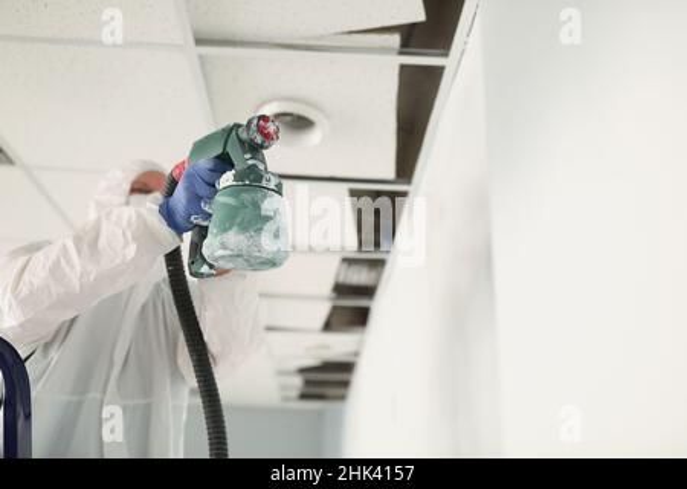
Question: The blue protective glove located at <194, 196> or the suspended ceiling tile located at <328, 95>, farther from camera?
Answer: The suspended ceiling tile

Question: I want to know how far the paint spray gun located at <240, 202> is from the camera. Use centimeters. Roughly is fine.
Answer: 152 centimeters

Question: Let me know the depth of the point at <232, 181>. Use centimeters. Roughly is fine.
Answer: 154 centimeters

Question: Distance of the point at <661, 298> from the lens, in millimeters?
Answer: 1413 millimeters

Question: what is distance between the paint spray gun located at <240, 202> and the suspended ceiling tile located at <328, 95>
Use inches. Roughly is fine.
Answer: 39 inches

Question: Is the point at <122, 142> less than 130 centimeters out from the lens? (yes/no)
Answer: No

